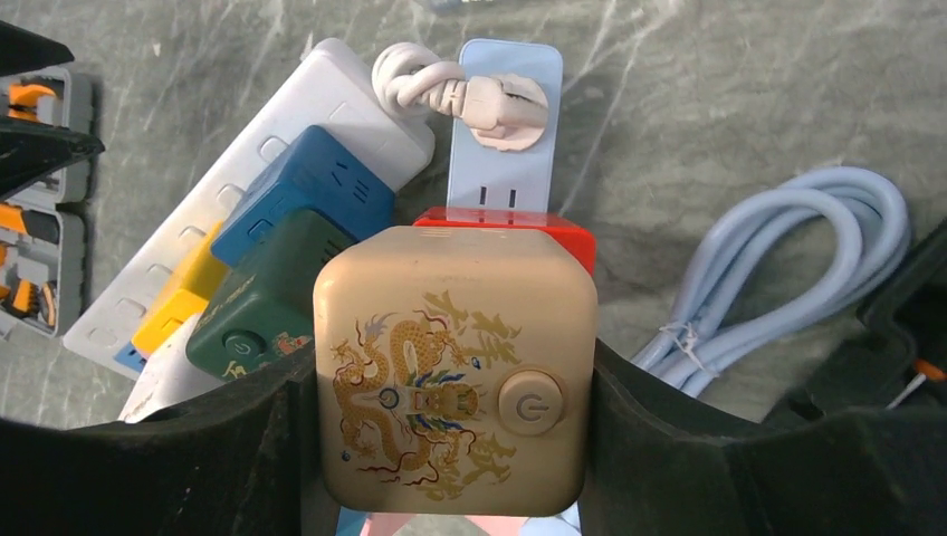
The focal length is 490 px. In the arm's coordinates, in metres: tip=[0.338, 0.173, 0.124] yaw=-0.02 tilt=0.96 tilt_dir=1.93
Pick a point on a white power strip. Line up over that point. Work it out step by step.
White power strip: pixel (326, 97)
Spot straight below the gripper: (576, 300)
Error right in the picture ≈ -0.104 m
Error up in the picture ≈ 0.101 m
Picture right, in the arm's axes = (cos(yaw), sin(yaw)) = (cos(-0.02), sin(-0.02)) = (1.000, -0.020)
Picture up, in the arm's axes = (-sin(yaw), cos(yaw)) = (0.020, 1.000)
Move = error right × picture right + error up × picture up = -0.104 × (1.000, -0.020) + 0.101 × (0.020, 1.000) = (-0.102, 0.103) m
Goal = tip + move = (0.338, 0.173) + (-0.102, 0.103) = (0.236, 0.276) m
Length of the move = √((-0.102)² + 0.103²) = 0.145 m
Lined up before the move (within 0.02 m)? 0.145 ≥ 0.02, so no
